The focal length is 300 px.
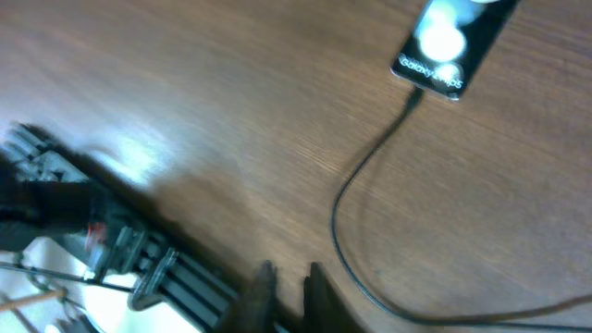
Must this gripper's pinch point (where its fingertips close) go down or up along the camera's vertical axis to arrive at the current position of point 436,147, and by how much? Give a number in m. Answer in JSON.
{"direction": "up", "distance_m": 0.052}

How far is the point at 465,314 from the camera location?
0.257 m

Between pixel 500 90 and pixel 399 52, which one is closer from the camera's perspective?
pixel 500 90

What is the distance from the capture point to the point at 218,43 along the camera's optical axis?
363 millimetres

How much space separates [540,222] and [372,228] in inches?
5.39

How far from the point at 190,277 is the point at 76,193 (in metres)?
0.157

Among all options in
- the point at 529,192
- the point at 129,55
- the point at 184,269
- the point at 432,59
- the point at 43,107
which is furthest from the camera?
the point at 43,107

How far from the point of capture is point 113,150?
39.8cm

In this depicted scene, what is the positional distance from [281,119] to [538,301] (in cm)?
28.0

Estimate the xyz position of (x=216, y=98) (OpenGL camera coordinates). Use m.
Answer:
(-0.091, 0.080, -0.356)

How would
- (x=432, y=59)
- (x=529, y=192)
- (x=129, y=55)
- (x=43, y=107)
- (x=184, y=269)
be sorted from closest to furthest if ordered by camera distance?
(x=529, y=192) → (x=432, y=59) → (x=184, y=269) → (x=129, y=55) → (x=43, y=107)

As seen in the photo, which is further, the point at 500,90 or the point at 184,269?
the point at 184,269

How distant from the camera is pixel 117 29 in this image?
0.419 metres

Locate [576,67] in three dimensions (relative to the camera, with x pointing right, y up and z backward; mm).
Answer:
(238, 82, -250)

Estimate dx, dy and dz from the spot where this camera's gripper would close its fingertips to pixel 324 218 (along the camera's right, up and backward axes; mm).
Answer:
(31, -18, -208)

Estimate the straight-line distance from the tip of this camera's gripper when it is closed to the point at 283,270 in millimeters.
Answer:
229

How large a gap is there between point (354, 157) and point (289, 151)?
0.229 feet

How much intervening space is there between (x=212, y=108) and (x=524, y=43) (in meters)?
0.319

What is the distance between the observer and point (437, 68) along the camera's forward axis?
28.2cm

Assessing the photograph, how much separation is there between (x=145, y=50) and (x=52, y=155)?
18.8 cm

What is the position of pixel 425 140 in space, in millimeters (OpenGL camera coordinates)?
(124, 24, -281)

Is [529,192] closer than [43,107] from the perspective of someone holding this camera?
Yes

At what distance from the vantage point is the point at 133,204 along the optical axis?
37.5 cm

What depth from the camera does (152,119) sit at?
0.383 m

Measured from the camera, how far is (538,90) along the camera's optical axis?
10.12 inches

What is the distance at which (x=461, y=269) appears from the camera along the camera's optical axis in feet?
0.859

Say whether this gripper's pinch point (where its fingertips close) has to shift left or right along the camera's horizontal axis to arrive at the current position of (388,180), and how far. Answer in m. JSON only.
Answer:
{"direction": "right", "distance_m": 0.091}
